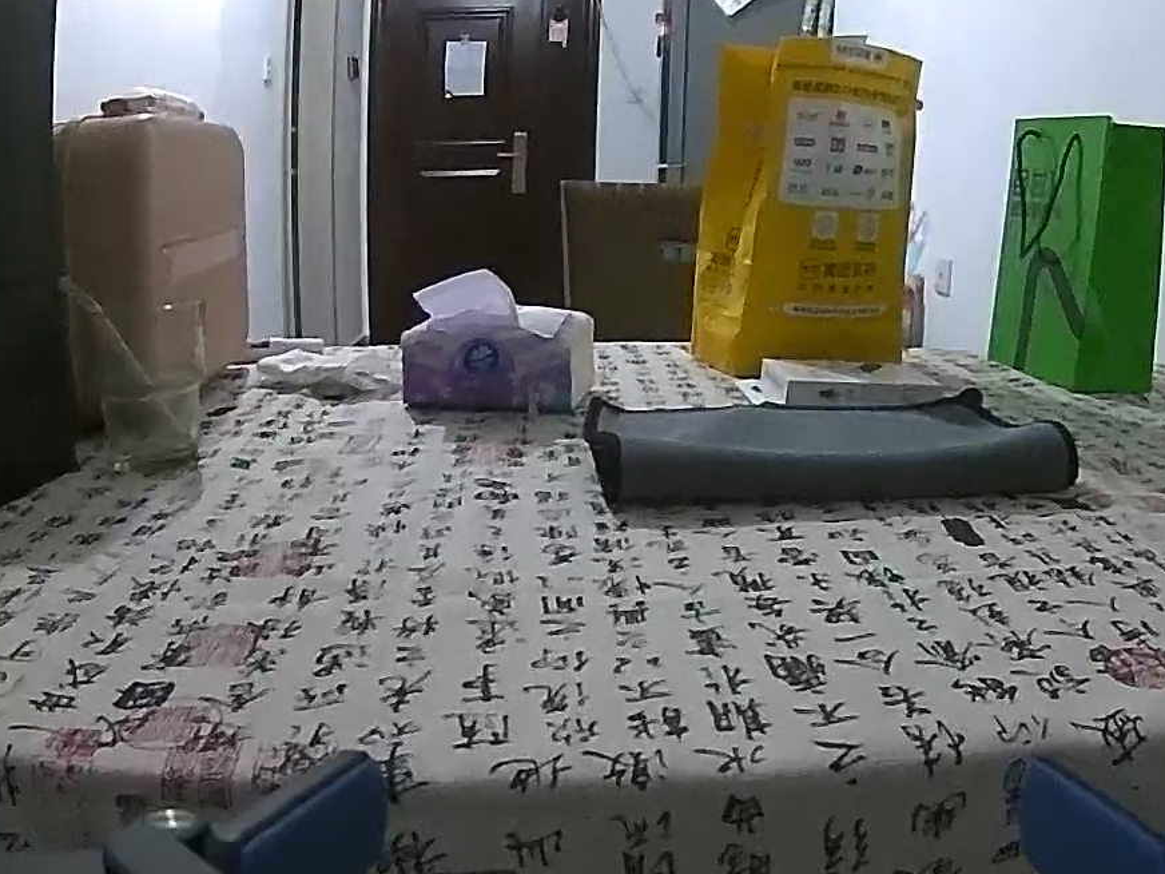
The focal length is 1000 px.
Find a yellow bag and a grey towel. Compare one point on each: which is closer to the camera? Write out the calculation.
Yellow bag: pixel (804, 211), depth ~ 83.0 cm
Grey towel: pixel (826, 449), depth ~ 57.9 cm
Compare the depths: 57.9 < 83.0
Answer: grey towel
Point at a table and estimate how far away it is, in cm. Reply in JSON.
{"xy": [576, 638], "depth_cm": 38.6}
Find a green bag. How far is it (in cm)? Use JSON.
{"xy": [1080, 250], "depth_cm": 88.3}
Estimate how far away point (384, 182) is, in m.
4.62
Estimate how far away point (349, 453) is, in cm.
61.9
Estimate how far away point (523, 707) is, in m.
0.33
